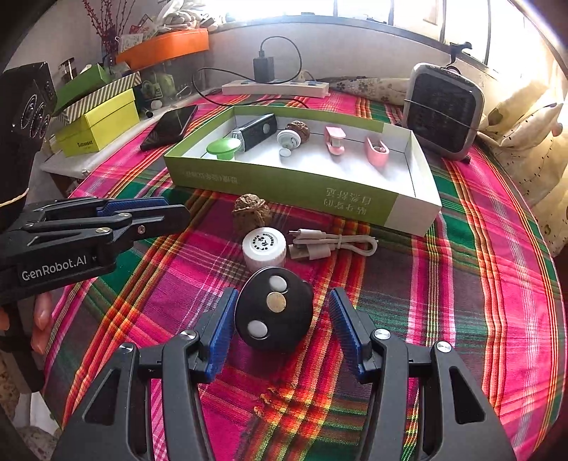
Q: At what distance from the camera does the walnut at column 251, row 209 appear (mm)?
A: about 135 mm
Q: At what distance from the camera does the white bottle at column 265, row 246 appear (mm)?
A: about 130 mm
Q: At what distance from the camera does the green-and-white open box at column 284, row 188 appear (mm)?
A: about 162 mm
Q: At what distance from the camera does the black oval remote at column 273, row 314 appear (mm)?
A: about 101 mm
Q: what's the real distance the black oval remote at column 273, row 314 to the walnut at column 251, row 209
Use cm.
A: about 6.6 cm
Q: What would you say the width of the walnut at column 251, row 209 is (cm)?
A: about 2.4 cm
